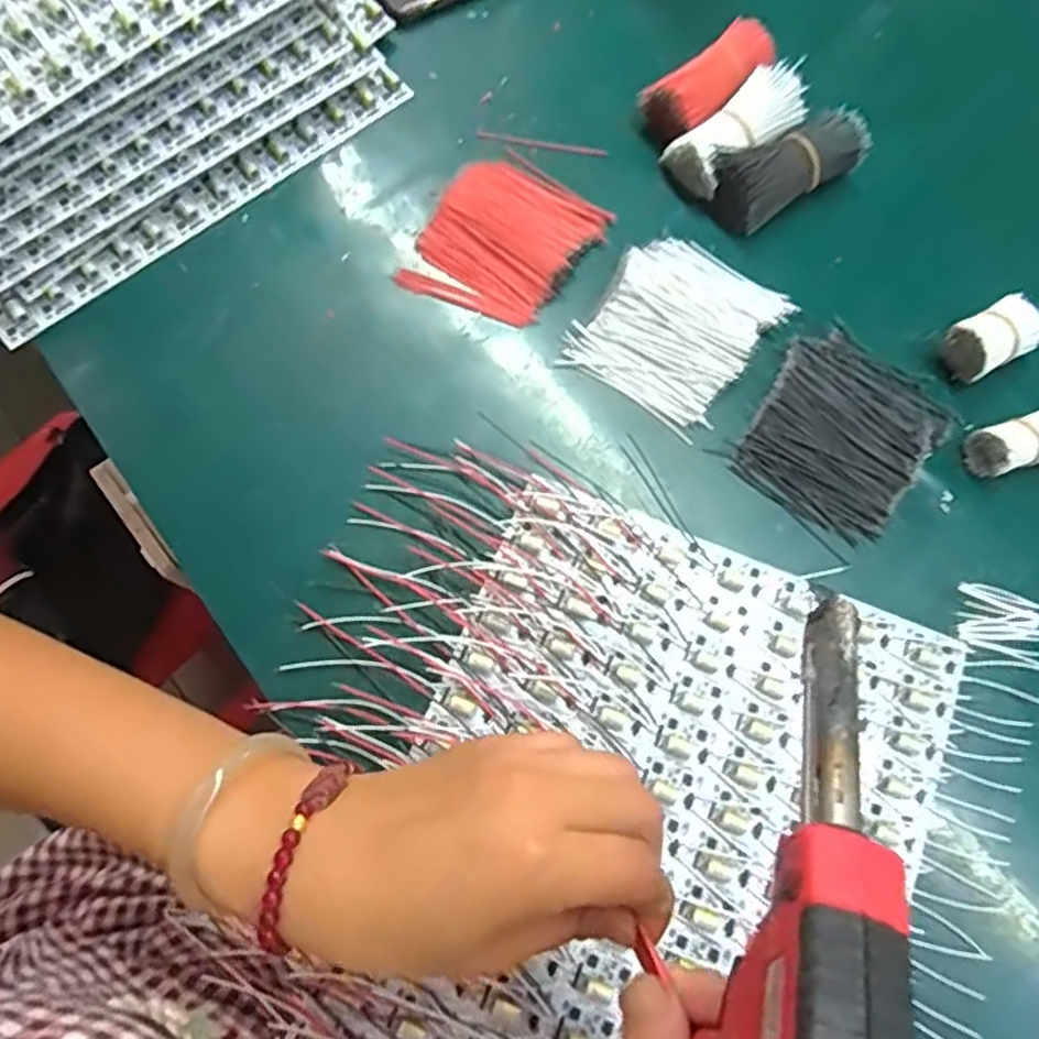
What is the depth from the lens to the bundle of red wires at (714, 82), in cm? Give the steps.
Edge pixels: (643, 128), (769, 32)
Real size across the view ~ 10.1 cm
Size in pixels = sqrt((769 - 643)**2 + (128 - 32)**2) = 158 px
Focal length ~ 760 px
Depth = focal length * real size / size in pixels = 760 * 10.1 / 158 = 48.6 cm
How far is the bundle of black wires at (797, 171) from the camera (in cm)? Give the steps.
Edge pixels: (708, 215), (862, 116)
Real size across the view ~ 11.2 cm
Size in pixels = sqrt((862 - 708)**2 + (215 - 116)**2) = 183 px
Depth = focal length * real size / size in pixels = 760 * 11.2 / 183 = 46.5 cm
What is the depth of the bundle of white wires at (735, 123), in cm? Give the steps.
Edge pixels: (678, 184), (800, 76)
Real size across the view ~ 10.1 cm
Size in pixels = sqrt((800 - 678)**2 + (184 - 76)**2) = 163 px
Depth = focal length * real size / size in pixels = 760 * 10.1 / 163 = 47.1 cm
